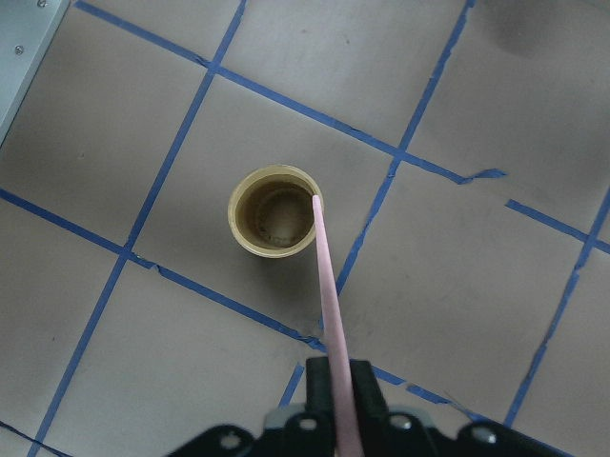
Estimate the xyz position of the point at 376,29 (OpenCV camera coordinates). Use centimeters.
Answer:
(7.6, -22.8, 51.3)

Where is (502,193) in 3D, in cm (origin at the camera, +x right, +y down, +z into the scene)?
(22.0, -3.7, 50.4)

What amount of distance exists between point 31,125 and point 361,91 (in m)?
0.39

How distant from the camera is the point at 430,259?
0.50m

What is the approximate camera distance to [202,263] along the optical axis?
0.51 m

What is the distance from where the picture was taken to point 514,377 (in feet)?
1.63

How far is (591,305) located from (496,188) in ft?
0.56

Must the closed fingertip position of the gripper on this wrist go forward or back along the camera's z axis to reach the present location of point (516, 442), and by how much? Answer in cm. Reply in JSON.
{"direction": "back", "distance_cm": 5.6}

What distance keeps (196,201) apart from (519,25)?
1.401 feet

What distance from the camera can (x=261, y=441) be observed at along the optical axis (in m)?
0.11

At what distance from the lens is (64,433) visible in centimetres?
50.6

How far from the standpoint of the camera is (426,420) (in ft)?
0.38

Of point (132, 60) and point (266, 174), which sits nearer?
point (266, 174)

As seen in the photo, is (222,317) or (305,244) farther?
(222,317)

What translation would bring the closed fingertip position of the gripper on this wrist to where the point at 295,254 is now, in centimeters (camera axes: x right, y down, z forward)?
(-2.7, -2.7, 34.7)

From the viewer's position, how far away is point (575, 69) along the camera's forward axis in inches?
19.93

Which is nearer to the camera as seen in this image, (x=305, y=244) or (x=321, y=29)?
(x=305, y=244)

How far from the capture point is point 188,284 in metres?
0.51

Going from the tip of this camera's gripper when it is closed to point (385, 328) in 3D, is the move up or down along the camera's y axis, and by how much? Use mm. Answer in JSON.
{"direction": "down", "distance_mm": 58}

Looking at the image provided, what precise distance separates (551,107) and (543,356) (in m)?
0.29

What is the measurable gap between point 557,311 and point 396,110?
293 mm

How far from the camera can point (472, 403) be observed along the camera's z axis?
0.50 m

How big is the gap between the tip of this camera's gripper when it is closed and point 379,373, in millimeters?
364

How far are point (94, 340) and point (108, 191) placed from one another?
0.567 ft

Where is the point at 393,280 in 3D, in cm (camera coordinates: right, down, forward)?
(9.5, 6.3, 50.3)
